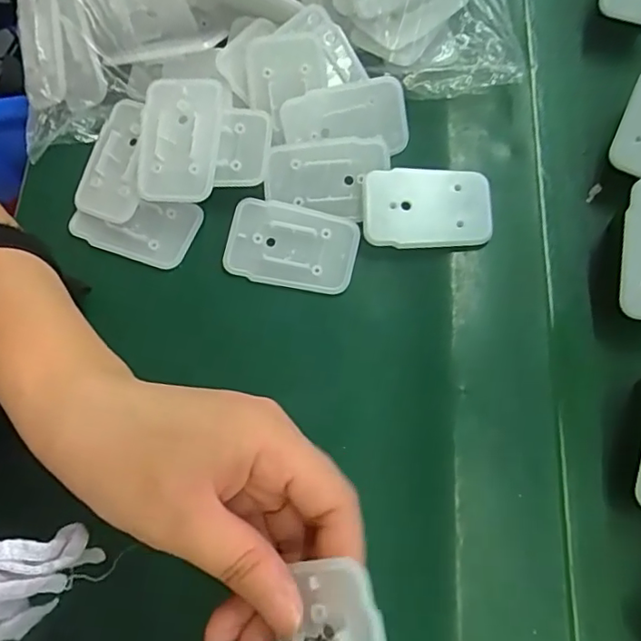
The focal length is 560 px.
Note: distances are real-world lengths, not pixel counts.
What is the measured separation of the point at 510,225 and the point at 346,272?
9.2 cm

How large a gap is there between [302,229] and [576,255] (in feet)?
0.501

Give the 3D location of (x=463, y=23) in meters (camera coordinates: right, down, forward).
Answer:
(0.080, -0.167, 0.313)

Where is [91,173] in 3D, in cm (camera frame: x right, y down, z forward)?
(-12.8, -8.2, 31.1)

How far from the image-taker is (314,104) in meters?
0.298

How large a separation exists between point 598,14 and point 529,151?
0.100m

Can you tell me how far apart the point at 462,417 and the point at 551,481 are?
5.0 centimetres

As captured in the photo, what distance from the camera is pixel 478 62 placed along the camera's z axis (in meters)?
0.312

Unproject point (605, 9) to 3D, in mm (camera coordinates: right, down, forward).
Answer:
(163, -178, 319)

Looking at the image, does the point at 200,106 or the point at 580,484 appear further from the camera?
the point at 200,106

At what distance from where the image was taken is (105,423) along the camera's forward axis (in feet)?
0.601

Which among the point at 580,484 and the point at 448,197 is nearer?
the point at 580,484

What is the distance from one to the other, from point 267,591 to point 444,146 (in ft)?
0.805

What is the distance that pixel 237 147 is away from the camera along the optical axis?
0.997ft

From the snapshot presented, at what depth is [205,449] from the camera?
0.179 metres

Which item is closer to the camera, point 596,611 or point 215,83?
point 596,611

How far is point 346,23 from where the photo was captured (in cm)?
30.7

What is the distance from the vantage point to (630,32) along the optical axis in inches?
12.76

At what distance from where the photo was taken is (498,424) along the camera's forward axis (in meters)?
0.275

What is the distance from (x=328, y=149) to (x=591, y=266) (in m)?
0.157

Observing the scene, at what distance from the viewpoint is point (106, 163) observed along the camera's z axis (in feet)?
1.018
